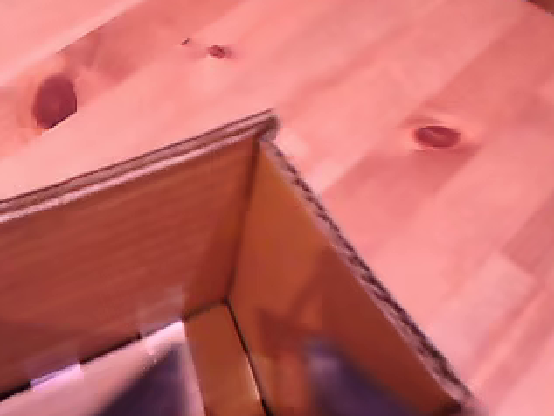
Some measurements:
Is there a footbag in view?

No, there is no footbag in view.

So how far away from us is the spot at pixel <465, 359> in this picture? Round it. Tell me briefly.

Approximately 40 cm.

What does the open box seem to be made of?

It seems to be made of corrugated cardboard.

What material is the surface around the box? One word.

Wood

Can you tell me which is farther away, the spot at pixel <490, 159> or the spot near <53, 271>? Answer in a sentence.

The spot at pixel <490, 159> lies farther out.

